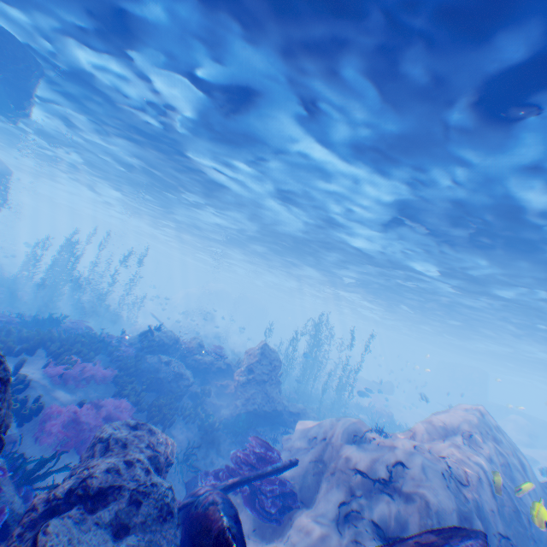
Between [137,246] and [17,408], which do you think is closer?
[17,408]

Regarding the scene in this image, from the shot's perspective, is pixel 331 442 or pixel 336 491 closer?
pixel 336 491

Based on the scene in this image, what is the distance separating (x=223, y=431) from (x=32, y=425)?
7396 mm

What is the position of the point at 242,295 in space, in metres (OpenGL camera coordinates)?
(-6.38, -4.46, -55.97)

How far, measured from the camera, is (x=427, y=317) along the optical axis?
31.5m

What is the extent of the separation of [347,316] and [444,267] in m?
42.0

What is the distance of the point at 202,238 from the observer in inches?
1357

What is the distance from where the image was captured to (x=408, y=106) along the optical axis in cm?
763

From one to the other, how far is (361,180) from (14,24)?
14409 mm

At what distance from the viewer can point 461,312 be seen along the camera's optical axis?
24.7 meters

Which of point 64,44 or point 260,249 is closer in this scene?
point 64,44

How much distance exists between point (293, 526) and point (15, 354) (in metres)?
10.4

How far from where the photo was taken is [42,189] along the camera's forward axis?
42719mm

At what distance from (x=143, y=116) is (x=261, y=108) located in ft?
22.2

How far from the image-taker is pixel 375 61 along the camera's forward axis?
6.82 metres

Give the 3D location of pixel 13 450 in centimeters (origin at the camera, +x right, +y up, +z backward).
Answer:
(-582, -396, -611)

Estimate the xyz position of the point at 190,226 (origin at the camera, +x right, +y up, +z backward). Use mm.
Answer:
(-9455, 5285, -31031)

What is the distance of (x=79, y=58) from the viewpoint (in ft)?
34.9

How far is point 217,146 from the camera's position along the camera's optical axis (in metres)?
13.1

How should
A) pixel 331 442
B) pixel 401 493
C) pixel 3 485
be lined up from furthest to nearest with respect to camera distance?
pixel 331 442 > pixel 401 493 > pixel 3 485

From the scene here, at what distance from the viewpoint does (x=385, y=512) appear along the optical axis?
20.1 feet

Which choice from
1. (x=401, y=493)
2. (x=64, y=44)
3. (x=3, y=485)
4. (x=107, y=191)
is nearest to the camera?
(x=3, y=485)

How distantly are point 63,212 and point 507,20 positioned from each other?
77.7 m
